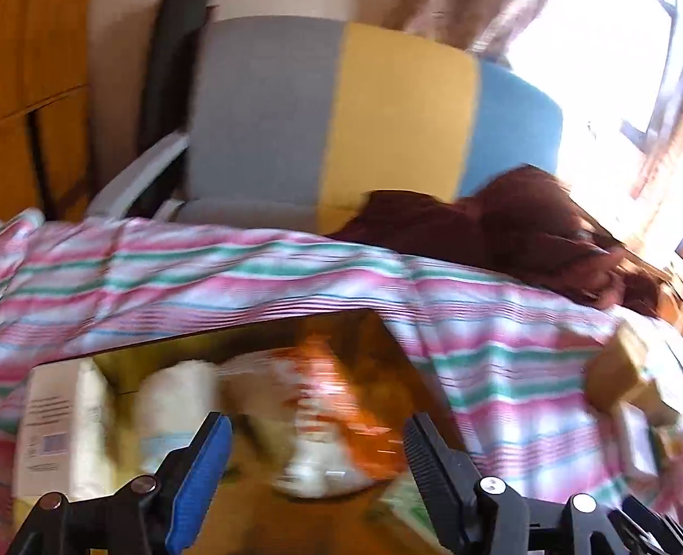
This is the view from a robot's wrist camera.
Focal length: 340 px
The distance between the lens and pixel <547, 152> is 89.5 cm.
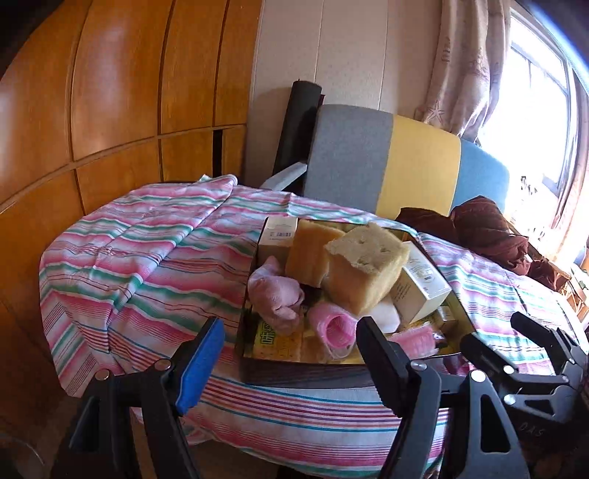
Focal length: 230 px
The distance between the lens and pixel <280, 98> is 115.7 cm.
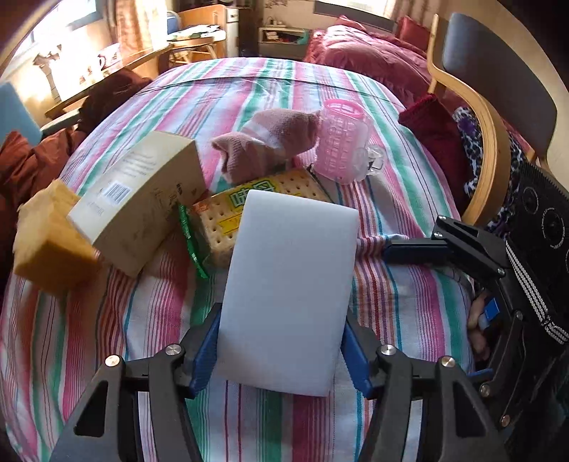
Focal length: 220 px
The distance between the lens and pixel <385, 177> is 18.2 cm.
